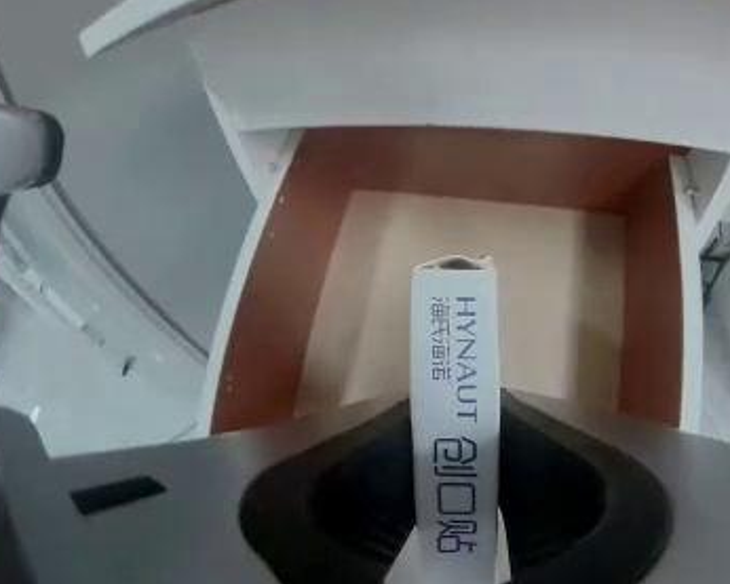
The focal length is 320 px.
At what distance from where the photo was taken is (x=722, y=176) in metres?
0.087

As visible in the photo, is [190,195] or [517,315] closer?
[517,315]

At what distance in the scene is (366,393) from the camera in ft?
0.895

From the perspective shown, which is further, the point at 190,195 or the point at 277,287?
the point at 190,195

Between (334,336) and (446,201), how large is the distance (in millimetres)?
158

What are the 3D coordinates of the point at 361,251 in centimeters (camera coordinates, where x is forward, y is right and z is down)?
(30.1, -0.4, -3.7)

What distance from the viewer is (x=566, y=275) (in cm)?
22.8

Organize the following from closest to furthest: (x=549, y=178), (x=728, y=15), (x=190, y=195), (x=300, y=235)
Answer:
(x=728, y=15)
(x=549, y=178)
(x=300, y=235)
(x=190, y=195)

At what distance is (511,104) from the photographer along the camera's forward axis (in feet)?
0.365

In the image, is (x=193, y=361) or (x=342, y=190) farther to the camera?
(x=193, y=361)

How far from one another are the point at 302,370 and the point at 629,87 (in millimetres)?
308

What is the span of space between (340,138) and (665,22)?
23.3 cm

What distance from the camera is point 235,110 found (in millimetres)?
183

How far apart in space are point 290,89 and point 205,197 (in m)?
0.553

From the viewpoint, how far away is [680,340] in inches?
4.60

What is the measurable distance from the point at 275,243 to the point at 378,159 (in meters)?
0.109

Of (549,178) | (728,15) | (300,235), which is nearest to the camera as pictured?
(728,15)

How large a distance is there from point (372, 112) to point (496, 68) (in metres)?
0.065

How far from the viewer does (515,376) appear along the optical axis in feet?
0.753

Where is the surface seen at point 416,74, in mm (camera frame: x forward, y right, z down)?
(118, 17, -94)

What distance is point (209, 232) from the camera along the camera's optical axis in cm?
65.6

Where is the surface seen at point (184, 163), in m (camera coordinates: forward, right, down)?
(0.562, -0.344, -0.218)

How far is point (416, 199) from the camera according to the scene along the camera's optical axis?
29.2 centimetres
